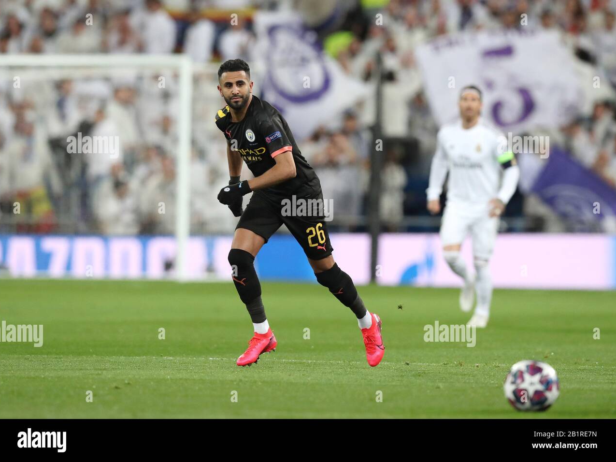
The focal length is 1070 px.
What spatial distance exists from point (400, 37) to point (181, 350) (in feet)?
41.0

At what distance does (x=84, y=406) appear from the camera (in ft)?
20.5

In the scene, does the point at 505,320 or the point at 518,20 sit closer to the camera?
the point at 505,320

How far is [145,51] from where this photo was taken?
22.5 m

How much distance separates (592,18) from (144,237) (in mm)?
9530

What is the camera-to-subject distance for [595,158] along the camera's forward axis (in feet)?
63.0

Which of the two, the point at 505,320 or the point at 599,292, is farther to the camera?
the point at 599,292

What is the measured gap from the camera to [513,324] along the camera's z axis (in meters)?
12.6

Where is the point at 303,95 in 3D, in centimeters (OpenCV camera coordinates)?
(-8, -250, 1981)

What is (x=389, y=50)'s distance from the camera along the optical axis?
20657 mm

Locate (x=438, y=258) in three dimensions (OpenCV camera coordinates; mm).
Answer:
(2356, 500, 19298)

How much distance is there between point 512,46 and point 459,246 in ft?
27.1

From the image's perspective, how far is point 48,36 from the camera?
22.7m

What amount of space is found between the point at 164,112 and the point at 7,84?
3145 mm

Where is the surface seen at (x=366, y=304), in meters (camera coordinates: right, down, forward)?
(0.81, 1.01, 14.87)

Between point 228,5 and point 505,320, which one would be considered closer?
point 505,320

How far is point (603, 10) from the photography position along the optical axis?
67.6ft

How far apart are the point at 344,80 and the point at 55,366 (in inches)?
497

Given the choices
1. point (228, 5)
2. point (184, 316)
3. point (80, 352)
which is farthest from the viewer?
point (228, 5)

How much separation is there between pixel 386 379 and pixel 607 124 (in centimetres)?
1318

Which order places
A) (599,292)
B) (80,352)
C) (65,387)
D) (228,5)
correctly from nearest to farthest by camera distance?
(65,387) → (80,352) → (599,292) → (228,5)

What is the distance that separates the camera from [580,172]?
18.6 meters

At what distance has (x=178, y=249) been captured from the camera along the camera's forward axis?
19.4 meters
